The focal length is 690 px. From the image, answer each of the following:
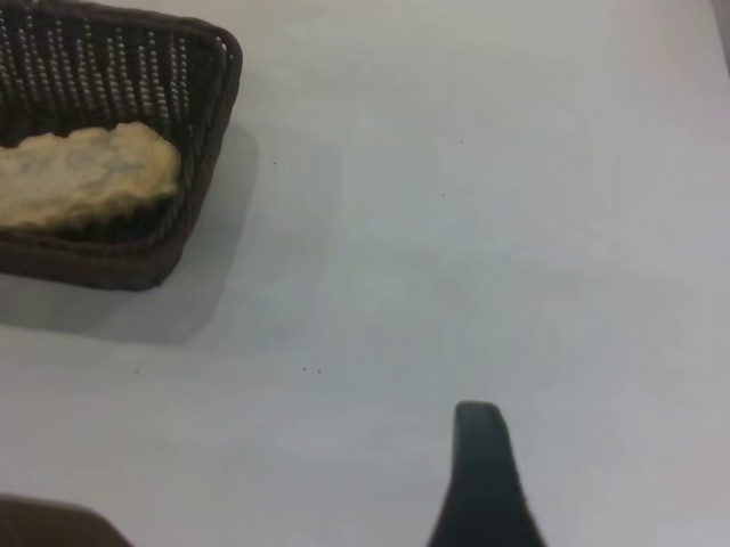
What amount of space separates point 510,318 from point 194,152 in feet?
0.801

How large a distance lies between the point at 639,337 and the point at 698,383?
0.048 meters

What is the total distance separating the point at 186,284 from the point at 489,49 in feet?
1.160

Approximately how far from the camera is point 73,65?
506mm

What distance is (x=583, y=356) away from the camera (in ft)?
1.590

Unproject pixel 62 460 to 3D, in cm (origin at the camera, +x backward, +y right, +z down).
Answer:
(-42.5, -18.0, 11.0)

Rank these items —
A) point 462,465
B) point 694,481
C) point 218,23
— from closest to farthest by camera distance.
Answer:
point 462,465 < point 694,481 < point 218,23

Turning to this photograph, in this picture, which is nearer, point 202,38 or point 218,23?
point 202,38

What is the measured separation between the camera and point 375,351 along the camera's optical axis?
475 millimetres

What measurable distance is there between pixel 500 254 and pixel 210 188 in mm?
227

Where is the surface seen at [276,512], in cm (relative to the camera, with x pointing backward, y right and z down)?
(-41.8, -4.9, 14.0)

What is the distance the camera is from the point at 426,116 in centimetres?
59.0

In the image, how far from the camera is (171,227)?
0.396 m

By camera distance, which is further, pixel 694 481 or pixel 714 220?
pixel 714 220

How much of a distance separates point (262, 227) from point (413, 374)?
15.9 cm

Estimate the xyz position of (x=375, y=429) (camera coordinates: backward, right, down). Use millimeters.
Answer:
(-448, 11, 97)

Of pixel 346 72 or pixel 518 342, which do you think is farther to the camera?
pixel 346 72

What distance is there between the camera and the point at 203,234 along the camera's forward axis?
20.24 inches

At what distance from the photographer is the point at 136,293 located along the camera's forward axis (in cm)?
48.5

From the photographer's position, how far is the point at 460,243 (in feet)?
1.725

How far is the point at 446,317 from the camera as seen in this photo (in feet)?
1.615

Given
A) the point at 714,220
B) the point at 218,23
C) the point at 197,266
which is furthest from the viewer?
the point at 218,23

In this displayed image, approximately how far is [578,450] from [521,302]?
0.110 meters
